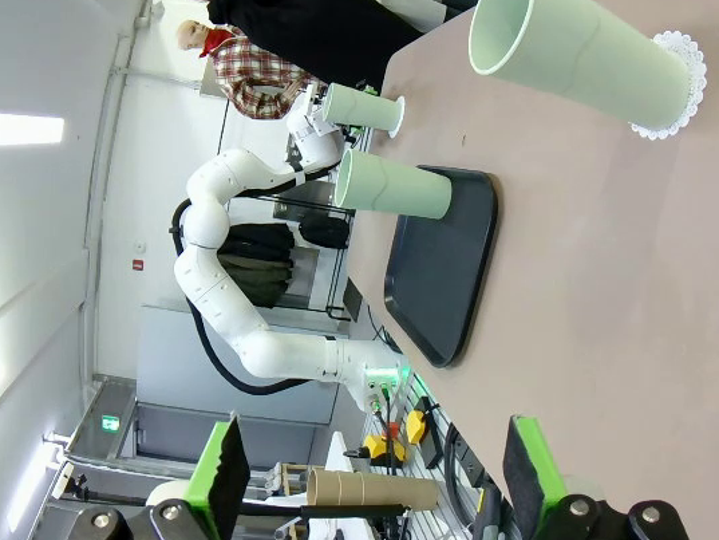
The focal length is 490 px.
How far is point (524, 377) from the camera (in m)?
0.469
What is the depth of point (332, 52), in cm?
176.6
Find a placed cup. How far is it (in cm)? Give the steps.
Location: (374, 182)
Edges: (390, 212), (397, 163)
Size in the image = √((397 − 390)² + (212 − 163)²) = 49 px
True size ≈ 7.1 cm
Distance = focal length × true size ÷ size in the image = 490 × 7.1 ÷ 49 = 71.0 cm
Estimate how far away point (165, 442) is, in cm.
504.1
